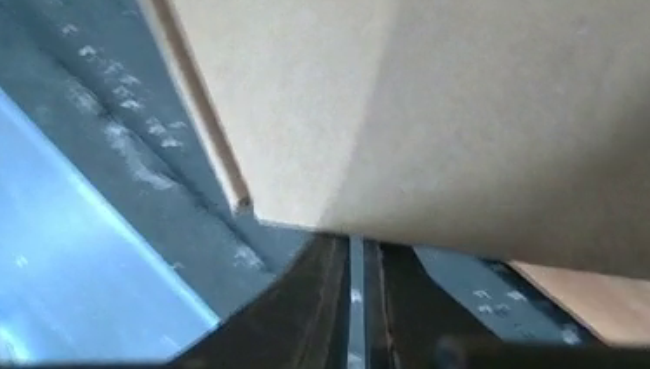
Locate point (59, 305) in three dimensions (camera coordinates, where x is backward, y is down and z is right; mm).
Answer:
(-429, 67, -149)

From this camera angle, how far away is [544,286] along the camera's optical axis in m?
0.144

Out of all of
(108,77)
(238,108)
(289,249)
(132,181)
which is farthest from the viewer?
(132,181)

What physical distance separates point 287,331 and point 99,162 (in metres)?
0.195

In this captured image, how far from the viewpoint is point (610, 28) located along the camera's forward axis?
102mm

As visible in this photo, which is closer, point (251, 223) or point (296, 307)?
point (296, 307)

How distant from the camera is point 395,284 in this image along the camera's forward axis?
105 millimetres

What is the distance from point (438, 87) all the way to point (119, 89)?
0.134 metres

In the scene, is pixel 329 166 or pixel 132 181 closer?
pixel 329 166

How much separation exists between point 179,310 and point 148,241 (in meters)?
0.033

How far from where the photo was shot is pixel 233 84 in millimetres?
159

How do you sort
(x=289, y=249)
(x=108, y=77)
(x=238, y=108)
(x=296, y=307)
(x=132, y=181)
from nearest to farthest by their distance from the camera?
(x=296, y=307) → (x=238, y=108) → (x=289, y=249) → (x=108, y=77) → (x=132, y=181)

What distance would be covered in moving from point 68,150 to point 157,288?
0.062 meters

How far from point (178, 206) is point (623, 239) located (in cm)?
15.4

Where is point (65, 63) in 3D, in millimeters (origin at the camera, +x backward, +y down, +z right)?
(-249, -40, -86)

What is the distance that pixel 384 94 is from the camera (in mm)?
133

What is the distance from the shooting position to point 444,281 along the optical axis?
164 mm

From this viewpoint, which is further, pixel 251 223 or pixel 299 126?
pixel 251 223

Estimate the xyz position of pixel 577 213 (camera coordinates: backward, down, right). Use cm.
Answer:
(-12.0, 0.5, 4.1)

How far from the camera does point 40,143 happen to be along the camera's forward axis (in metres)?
0.307

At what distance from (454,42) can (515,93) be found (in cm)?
1.3

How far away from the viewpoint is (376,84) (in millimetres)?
133

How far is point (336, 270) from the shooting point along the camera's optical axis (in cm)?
11.6
